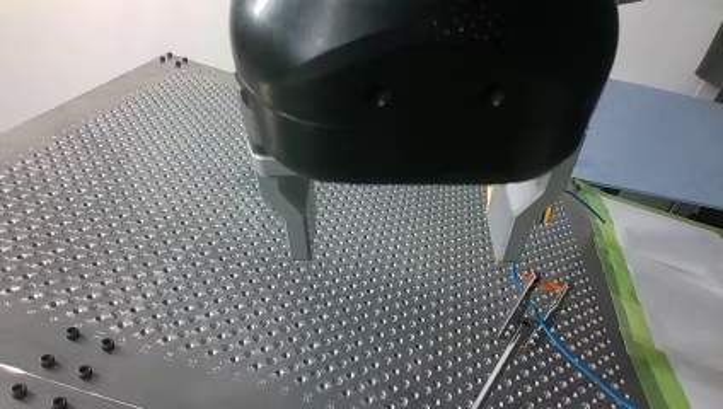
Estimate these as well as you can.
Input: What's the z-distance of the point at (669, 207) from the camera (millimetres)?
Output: It's roughly 1028 millimeters from the lens.
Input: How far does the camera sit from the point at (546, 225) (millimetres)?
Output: Around 804 millimeters.
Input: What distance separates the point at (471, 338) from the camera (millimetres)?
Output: It's roughly 545 millimeters from the lens.
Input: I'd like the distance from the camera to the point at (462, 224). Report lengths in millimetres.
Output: Roughly 742 millimeters.
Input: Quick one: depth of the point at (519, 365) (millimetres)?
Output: Somewhere near 529 millimeters.
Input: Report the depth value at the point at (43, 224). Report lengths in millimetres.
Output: Its depth is about 520 millimeters.
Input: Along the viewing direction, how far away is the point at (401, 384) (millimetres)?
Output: 473 millimeters or so.
